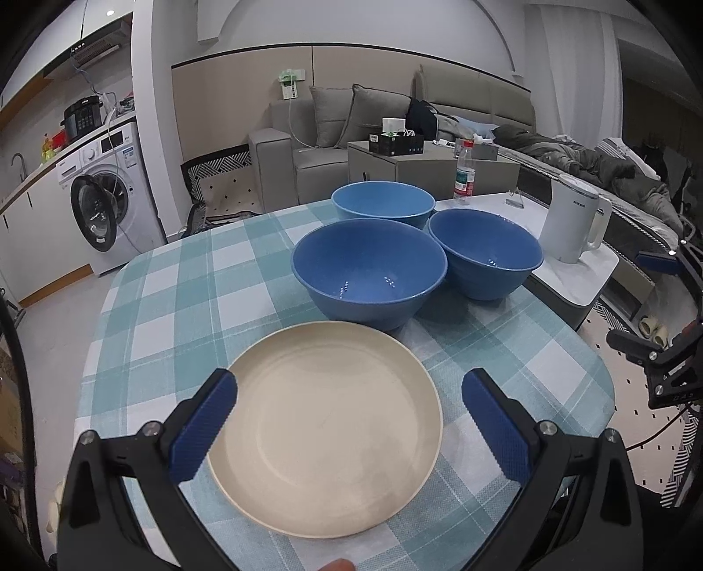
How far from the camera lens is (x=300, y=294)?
36.8 cm

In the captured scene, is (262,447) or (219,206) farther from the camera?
(219,206)

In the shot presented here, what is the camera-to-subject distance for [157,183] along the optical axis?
1.154 metres

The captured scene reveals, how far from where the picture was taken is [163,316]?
336mm

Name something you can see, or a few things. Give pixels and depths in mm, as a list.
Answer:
- top plate (325, 426): 220 mm

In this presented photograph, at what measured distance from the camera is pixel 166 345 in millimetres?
293

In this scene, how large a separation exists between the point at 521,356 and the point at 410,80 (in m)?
2.438

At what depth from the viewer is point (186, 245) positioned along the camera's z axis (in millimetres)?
494

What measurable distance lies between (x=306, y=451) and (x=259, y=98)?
82.31 inches

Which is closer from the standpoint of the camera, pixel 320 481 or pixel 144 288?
pixel 320 481

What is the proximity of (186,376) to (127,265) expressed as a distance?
0.392 m

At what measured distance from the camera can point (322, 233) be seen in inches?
13.07

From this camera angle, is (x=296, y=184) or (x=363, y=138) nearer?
(x=296, y=184)

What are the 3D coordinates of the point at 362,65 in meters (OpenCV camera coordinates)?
(0.102, -1.787, 1.570)

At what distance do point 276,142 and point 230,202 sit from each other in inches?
37.95

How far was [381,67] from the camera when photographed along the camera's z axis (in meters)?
1.622

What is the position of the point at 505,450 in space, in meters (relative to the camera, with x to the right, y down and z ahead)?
(0.051, 0.052, 0.066)

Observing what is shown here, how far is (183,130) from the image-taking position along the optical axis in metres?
1.406
